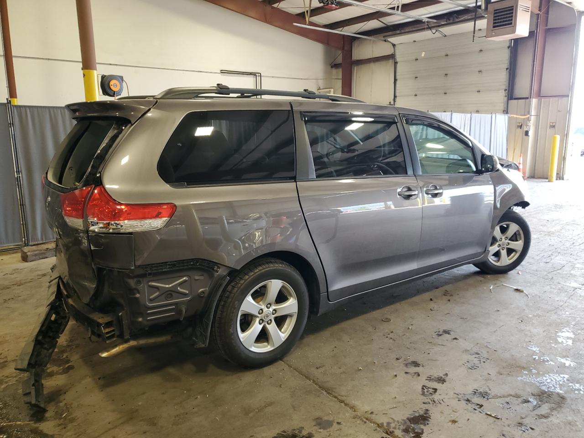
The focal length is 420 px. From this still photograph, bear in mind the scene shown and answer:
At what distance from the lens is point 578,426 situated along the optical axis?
2.23 m

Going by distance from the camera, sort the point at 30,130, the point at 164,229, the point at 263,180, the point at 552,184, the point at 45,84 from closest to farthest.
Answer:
the point at 164,229 → the point at 263,180 → the point at 30,130 → the point at 45,84 → the point at 552,184

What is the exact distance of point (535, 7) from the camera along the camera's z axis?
11.6 meters

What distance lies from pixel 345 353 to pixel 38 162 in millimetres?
5355

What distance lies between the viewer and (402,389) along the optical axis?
2.55m

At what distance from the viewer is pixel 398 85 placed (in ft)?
52.3

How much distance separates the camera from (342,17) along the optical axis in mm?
14602

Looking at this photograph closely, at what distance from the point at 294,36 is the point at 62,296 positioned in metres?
14.7

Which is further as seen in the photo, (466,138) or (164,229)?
(466,138)

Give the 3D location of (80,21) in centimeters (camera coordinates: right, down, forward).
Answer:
(-329, -307, 650)

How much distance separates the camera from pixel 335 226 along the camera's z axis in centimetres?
288

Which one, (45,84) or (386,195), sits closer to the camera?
(386,195)

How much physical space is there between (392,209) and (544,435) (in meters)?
1.66

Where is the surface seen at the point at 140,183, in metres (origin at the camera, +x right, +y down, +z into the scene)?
(-0.80, -0.19, 2.20)

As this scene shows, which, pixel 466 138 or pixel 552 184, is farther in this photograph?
pixel 552 184

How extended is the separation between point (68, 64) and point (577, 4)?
1335 cm

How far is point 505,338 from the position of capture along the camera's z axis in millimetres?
3201

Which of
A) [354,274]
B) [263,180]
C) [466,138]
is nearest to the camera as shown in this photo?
[263,180]

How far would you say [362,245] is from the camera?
3066 millimetres

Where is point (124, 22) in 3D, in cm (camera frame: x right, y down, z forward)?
(-453, -532, 1130)

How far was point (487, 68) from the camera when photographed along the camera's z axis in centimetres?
1343

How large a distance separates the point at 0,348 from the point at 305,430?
2.40 meters

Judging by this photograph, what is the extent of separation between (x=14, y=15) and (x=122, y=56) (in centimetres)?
255
